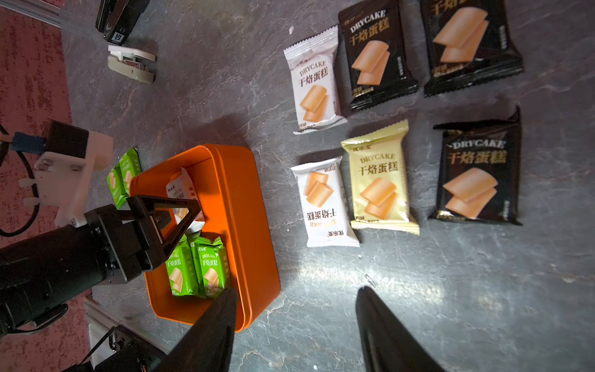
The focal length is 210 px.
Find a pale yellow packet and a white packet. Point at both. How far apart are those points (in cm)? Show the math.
Pale yellow packet: at (375, 150), depth ≈ 17.7 cm
White packet: at (329, 230), depth ≈ 20.4 cm
Offset in the image plane ≈ 7.7 cm
Depth offset = 20.4 - 17.7 = 2.7 cm
Straight-line distance = √(offset in the image plane² + depth offset²) = √(7.7² + 2.7²) = 8.2 cm
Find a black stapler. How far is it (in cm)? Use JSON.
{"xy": [118, 13], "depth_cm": 34.2}
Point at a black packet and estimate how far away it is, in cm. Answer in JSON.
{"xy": [370, 19], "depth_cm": 17.0}
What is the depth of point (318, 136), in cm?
21.8
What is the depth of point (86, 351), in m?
0.603
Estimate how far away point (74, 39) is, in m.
0.501
